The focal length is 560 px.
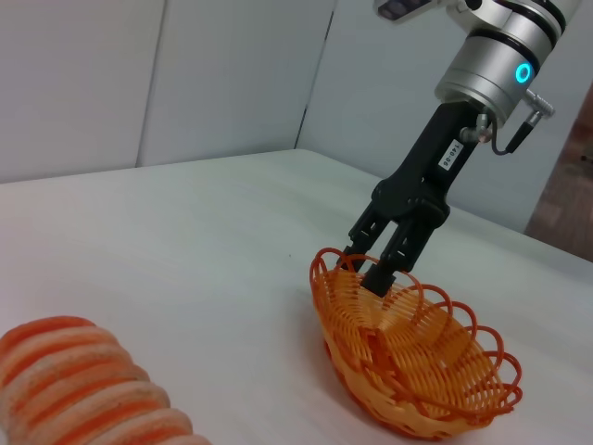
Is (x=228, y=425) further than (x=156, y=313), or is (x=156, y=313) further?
(x=156, y=313)

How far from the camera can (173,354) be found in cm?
32.8

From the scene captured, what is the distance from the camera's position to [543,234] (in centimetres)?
93.4

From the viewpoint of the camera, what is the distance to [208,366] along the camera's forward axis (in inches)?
12.89

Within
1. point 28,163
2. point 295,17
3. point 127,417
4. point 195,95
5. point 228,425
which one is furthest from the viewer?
point 295,17

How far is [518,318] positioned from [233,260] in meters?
0.270

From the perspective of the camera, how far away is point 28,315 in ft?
1.059

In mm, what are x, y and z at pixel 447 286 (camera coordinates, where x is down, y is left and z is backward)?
(59, -152, -552)

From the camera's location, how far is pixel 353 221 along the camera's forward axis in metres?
0.653

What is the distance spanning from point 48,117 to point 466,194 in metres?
0.602

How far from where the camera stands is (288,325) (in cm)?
39.6

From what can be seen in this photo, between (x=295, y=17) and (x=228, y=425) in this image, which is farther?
(x=295, y=17)

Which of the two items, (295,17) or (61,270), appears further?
(295,17)

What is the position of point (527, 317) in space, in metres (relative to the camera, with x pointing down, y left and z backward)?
(0.087, -0.223, -0.535)

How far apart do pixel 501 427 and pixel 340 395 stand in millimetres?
107

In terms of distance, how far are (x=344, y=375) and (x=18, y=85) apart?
1.104 feet

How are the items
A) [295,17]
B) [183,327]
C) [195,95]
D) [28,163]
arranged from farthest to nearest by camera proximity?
1. [295,17]
2. [195,95]
3. [28,163]
4. [183,327]

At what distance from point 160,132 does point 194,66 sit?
0.268 ft

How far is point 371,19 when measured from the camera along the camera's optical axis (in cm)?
85.2

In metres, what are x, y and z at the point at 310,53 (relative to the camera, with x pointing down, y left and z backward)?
(-0.258, -0.031, -0.852)

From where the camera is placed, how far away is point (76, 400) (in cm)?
22.0

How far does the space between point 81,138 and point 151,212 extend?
0.098m

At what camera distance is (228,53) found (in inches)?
26.42
